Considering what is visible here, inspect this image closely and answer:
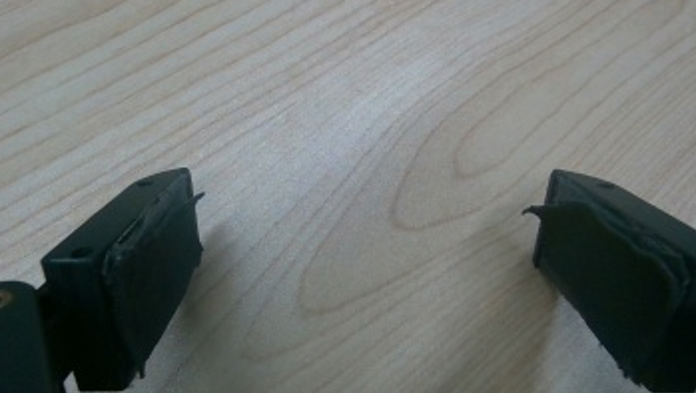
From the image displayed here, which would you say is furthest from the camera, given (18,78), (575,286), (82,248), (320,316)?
(18,78)

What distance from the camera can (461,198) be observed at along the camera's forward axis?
0.386 feet

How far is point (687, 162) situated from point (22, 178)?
0.18 metres

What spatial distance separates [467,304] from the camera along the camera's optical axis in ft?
0.36

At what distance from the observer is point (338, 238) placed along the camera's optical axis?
11.4 cm

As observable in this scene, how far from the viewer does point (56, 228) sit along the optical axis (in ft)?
0.37

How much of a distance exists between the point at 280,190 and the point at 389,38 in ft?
0.19

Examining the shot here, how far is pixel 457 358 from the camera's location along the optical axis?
0.341 ft

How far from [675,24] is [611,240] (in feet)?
0.34

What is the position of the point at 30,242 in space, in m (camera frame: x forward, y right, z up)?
(0.111, -0.084, -0.012)

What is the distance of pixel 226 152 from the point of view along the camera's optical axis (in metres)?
0.12

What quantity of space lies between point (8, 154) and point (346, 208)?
98 millimetres

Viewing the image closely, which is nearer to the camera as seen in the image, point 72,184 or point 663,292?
point 663,292

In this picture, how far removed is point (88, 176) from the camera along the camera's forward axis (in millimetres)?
118

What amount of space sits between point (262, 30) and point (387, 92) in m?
0.04

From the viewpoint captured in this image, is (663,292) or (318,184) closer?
(663,292)

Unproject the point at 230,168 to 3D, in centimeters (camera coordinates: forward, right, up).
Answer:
(12.0, -3.3, 0.8)

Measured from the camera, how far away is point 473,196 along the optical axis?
117 mm

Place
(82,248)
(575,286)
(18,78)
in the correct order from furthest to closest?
(18,78), (575,286), (82,248)

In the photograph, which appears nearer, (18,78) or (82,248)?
(82,248)

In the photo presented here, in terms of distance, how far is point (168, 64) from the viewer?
132mm

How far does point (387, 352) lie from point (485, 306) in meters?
0.03

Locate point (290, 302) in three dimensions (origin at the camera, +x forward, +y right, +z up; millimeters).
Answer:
(108, -15, -27)
